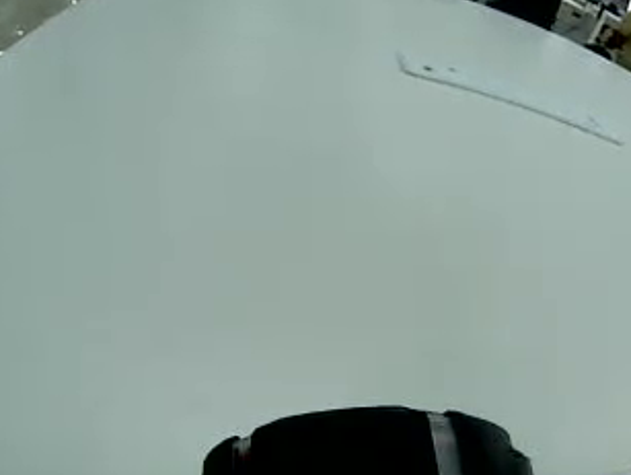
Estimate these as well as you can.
### What's the distance to point 144,46 from the camera position (inches)? A rough figure will do. Use a full sentence.
Relative to the camera, point 144,46 sits at a depth of 15 inches.

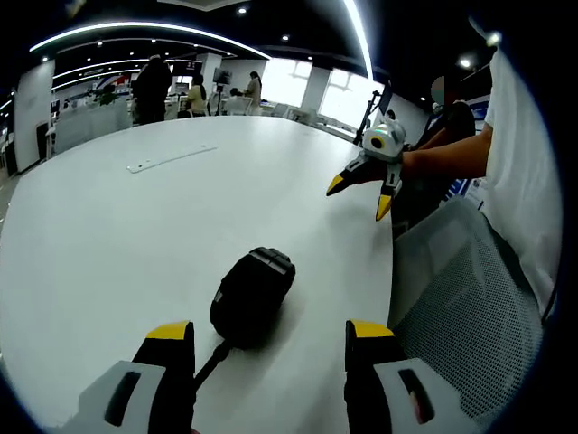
### What's the distance to point 187,192 from the camera position (inches)? A rough figure will do. Use a full sentence.
Relative to the camera, point 187,192 sits at a depth of 13 inches.

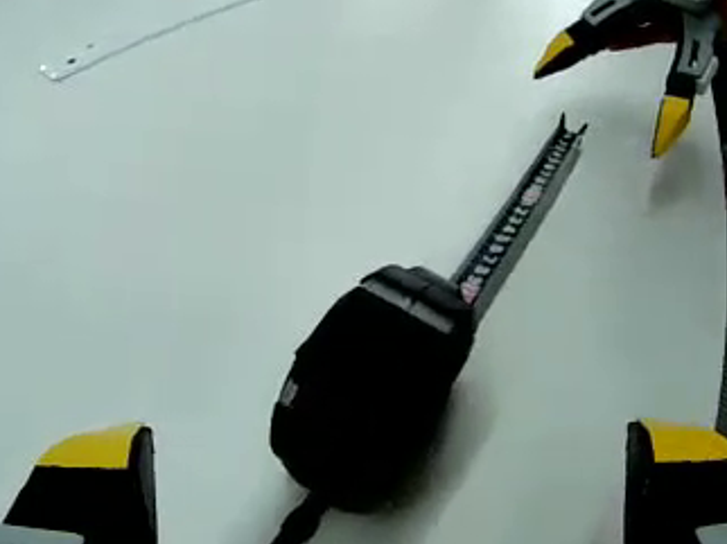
### What's the distance to point 217,310 from the camera position (inches)? A rough figure will do. Use a full sentence.
Relative to the camera, point 217,310 sits at a depth of 9 inches.

